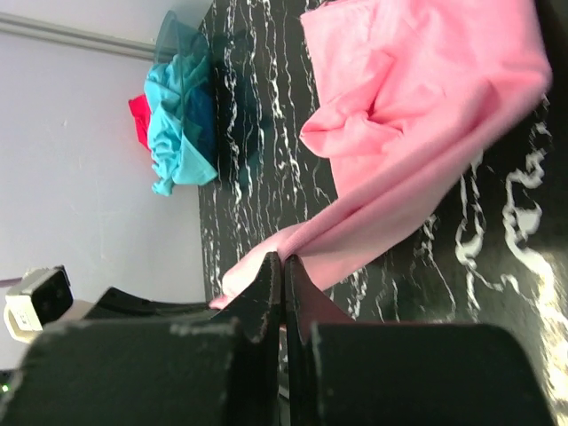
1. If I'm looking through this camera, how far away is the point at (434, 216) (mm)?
That's 290 mm.
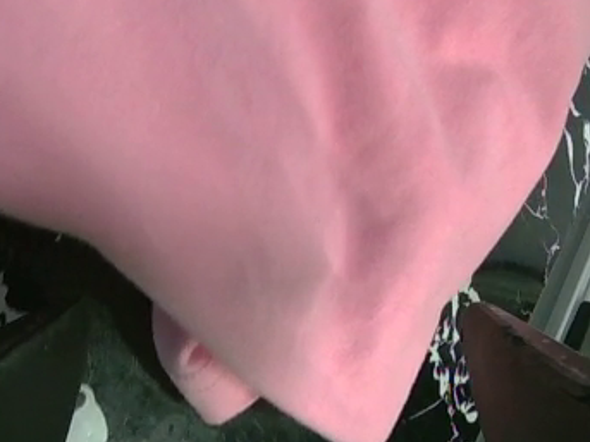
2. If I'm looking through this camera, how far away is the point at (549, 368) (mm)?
That's 106 mm.
